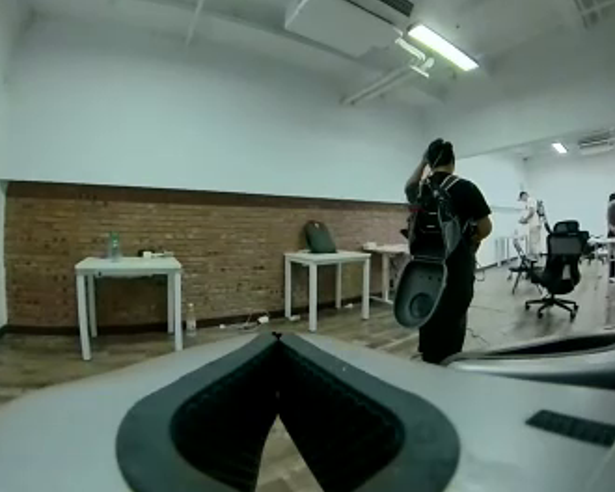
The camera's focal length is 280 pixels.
| farther target (the point at (371,81), the point at (45,13)) | the point at (371,81) |
| dist the point at (353,340) to the point at (371,81) | 331 centimetres |
| the point at (334,127) range from camera | 346 centimetres |
| the point at (384,204) depth value | 422 centimetres |
| measured depth of the point at (142,306) | 247 centimetres |
| the point at (353,340) camera range | 270 centimetres |
| the point at (287,159) range from camera | 310 centimetres |
